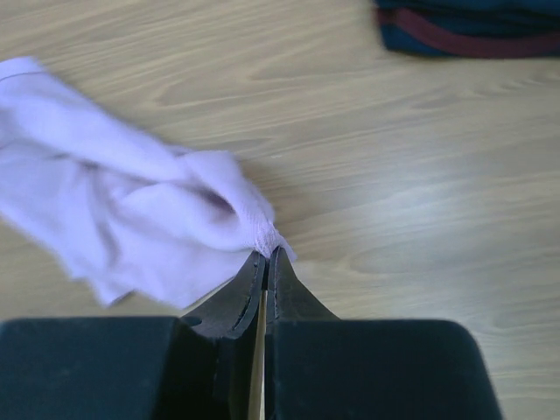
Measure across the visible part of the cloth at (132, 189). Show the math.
Actual size: about 17.1 cm
Edge pixels: (88, 281), (157, 139)
Size in pixels = sqrt((157 - 88)^2 + (281 - 139)^2) = 158 px
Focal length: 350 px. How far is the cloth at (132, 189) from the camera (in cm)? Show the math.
Distance from the camera = focal length * actual size / size in pixels = 350 * 17.1 / 158 = 37.9 cm
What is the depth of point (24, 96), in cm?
38.3
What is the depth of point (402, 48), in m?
0.330
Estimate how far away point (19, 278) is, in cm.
40.1
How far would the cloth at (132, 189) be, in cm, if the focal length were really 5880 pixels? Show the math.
Distance from the camera = focal length * actual size / size in pixels = 5880 * 17.1 / 158 = 636.4 cm
